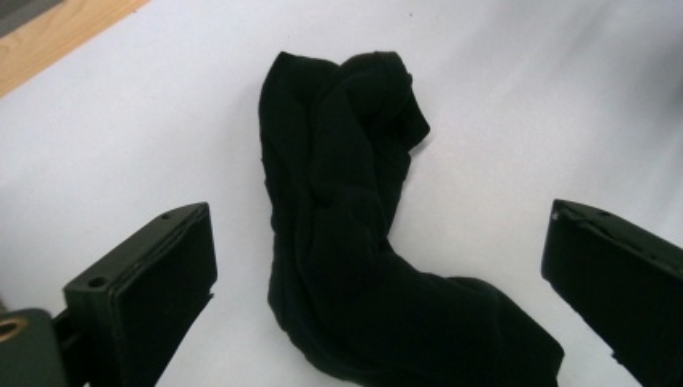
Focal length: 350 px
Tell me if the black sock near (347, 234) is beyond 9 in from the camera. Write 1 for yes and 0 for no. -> 0
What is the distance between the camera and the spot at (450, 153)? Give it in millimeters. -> 271 mm.
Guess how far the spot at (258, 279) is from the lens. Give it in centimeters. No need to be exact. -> 23 cm.
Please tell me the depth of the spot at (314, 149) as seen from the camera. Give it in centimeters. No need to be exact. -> 19 cm.
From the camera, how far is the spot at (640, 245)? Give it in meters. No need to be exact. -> 0.07 m.
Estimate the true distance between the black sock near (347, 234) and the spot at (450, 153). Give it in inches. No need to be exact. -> 6 in.
